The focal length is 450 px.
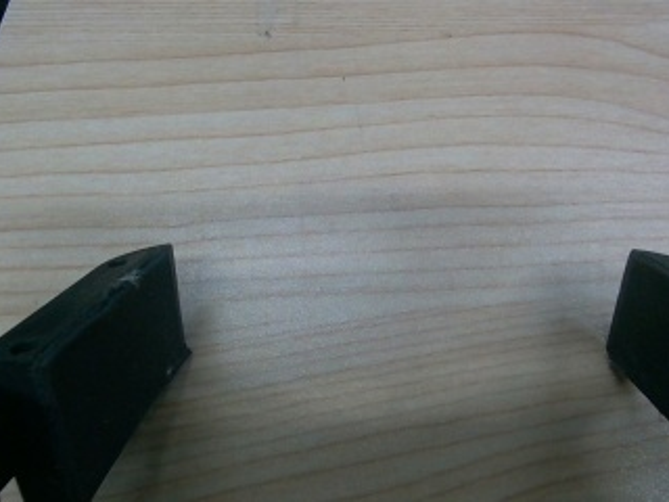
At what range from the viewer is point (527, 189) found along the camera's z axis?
112 mm

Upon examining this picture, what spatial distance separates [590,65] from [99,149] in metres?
0.140

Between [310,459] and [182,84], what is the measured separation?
10.5cm

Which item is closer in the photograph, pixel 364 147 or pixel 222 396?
pixel 222 396

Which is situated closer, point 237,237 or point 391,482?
point 391,482

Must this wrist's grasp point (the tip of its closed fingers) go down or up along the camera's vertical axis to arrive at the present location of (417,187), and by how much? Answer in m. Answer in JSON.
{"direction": "up", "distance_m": 0.023}

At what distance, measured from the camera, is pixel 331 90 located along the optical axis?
0.128 m

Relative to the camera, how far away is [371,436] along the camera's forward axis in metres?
0.089

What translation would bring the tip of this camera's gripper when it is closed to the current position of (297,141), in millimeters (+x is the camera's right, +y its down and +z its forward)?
(-25, -36, 9)

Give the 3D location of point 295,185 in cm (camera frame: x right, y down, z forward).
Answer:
(-1.0, -1.7, 11.5)

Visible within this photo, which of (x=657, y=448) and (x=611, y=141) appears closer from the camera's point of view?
(x=657, y=448)

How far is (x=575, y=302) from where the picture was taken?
0.325 ft

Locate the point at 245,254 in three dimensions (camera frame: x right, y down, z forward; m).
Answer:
(-0.021, 0.001, 0.107)

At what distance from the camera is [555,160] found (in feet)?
0.378

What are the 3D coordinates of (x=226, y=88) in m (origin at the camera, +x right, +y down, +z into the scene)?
(-0.030, -0.046, 0.129)

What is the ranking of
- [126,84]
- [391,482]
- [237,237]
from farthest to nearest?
[126,84] > [237,237] > [391,482]

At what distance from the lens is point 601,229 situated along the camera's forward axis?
0.106 m

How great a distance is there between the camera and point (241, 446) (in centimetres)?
8.9

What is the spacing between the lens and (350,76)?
130 millimetres

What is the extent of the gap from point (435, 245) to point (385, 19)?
7.9 centimetres

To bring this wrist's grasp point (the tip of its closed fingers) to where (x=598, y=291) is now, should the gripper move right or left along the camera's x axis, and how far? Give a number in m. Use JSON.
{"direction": "right", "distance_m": 0.045}

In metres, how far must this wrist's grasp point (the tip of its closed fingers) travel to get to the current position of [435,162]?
0.032

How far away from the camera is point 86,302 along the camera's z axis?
0.065 meters

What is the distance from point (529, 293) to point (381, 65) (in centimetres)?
7.7

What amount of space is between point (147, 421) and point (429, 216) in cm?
7.6

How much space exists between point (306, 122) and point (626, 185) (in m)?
0.085

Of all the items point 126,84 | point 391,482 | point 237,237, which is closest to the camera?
point 391,482
